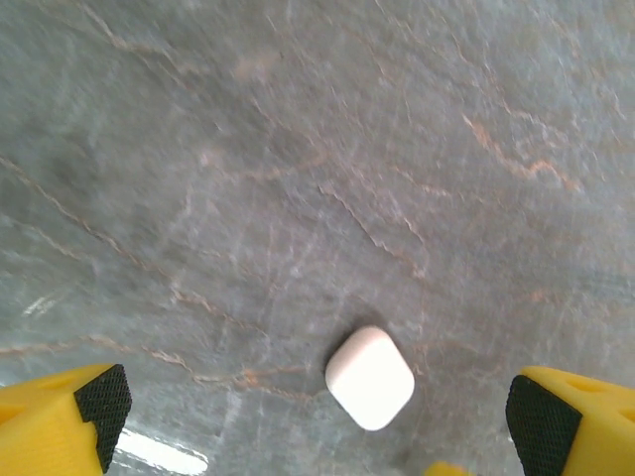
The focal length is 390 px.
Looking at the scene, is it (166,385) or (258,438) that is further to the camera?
(258,438)

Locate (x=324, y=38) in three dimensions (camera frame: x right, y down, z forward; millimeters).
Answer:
(6, -95, 183)

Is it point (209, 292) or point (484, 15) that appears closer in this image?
point (209, 292)

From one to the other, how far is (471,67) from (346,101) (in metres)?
0.103

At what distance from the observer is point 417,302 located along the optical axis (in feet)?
0.826

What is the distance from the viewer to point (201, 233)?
0.546 feet

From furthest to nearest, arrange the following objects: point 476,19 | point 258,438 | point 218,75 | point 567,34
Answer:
point 567,34
point 476,19
point 258,438
point 218,75

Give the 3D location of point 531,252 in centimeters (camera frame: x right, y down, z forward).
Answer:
(18.1, 1.1, 32.1)

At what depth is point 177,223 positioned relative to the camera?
0.160 meters

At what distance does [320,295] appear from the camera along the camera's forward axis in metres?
0.207

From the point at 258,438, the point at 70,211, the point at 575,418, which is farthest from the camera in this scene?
the point at 258,438

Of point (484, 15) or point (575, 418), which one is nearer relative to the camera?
point (575, 418)

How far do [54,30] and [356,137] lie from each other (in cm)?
13.3

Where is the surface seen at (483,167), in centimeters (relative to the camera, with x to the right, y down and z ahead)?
(11.7, -4.9, 26.6)

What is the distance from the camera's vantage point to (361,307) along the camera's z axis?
22.5cm

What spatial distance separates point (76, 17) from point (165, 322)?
11.7cm

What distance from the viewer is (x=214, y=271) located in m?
0.172

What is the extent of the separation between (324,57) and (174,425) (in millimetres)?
184

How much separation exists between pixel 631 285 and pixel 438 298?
361 millimetres

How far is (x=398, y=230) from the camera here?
9.08 inches

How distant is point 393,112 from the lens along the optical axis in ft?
0.700

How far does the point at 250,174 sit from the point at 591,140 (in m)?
0.333

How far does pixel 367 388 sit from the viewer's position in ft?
0.690
